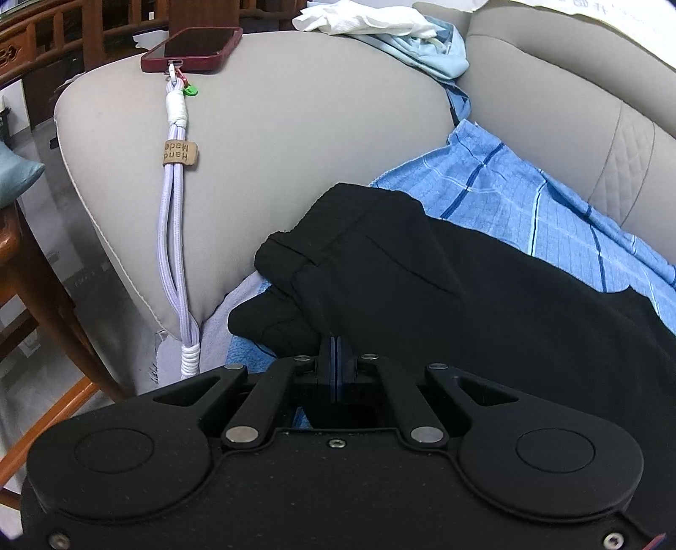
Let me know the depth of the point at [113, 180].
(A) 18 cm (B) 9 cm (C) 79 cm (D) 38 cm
A
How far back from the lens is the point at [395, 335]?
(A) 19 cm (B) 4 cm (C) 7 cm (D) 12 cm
A
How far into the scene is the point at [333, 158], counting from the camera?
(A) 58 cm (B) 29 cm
B
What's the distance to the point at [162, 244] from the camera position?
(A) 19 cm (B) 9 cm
A
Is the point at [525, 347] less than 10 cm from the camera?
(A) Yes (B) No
B
